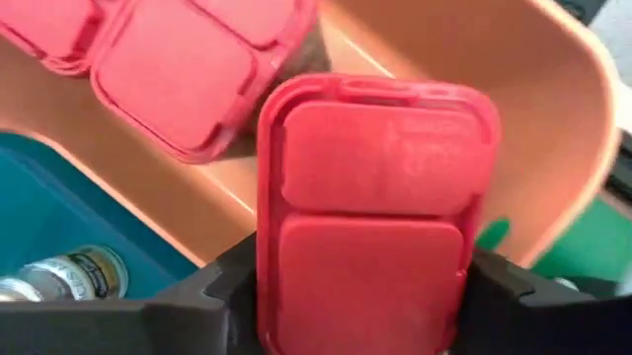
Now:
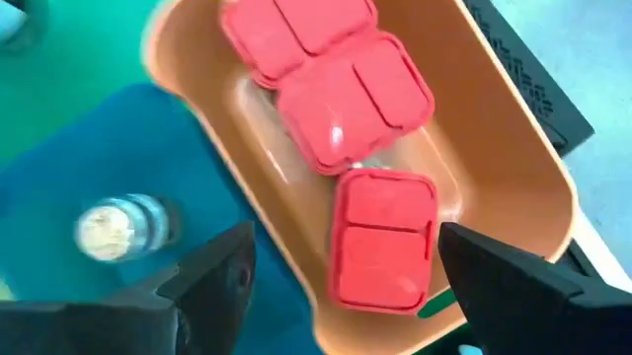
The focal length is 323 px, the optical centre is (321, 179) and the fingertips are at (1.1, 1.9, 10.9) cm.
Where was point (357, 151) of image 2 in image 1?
[228, 106]
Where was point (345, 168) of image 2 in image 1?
[224, 141]
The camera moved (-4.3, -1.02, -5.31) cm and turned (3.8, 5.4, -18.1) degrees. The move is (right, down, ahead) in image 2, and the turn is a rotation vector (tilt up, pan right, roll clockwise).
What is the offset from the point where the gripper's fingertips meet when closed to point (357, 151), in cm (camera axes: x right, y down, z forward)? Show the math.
Same point in image 1: (228, 106)
Lens distortion: small
With the camera's turn undone = (228, 106) rotated by (-3.8, -5.4, 18.1) degrees = (221, 96)
Shift in x = 221 − 357 = -136 px
Pixels from centre = 221 − 321 = -100 px
Depth = (focal length × move right − pixels from centre × move ahead) / shift = (323 × (-4.3) − (-100) × (-5.31)) / (-136) = (-1388.9 − 531) / (-136) = -1919.9 / (-136) = 14.1 cm
Right of the camera = (x − centre x) × depth / focal length = (357 − 321) × 14.1 / 323 = 1.6 cm
Down from the camera = (y − centre y) × depth / focal length = (151 − 179) × 14.1 / 323 = -1.2 cm
From the fingertips = (right, down, depth) − fingertips = (1.6, -1.2, 14.1) − (1.1, 1.9, 10.9) = (0.5, -3.1, 3.2) cm
Between the fingers? no
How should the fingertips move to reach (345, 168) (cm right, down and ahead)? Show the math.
Same point in image 1: (224, 141)
Lens distortion: small
With the camera's turn undone = (224, 141) rotated by (-3.8, -5.4, 18.1) degrees = (205, 128)
Shift in x = 205 − 345 = -140 px
Pixels from centre = 205 − 321 = -116 px
Depth = (focal length × move right − pixels from centre × move ahead) / shift = (323 × (-4.3) − (-116) × (-5.31)) / (-140) = (-1388.9 − 615.96) / (-140) = -2004.86 / (-140) = 14.3 cm
Right of the camera = (x − centre x) × depth / focal length = (345 − 321) × 14.3 / 323 = 1.1 cm
Down from the camera = (y − centre y) × depth / focal length = (168 − 179) × 14.3 / 323 = -0.5 cm
From the fingertips = (right, down, depth) − fingertips = (1.1, -0.5, 14.3) − (1.1, 1.9, 10.9) = (0.0, -2.4, 3.4) cm
Between the fingers? no
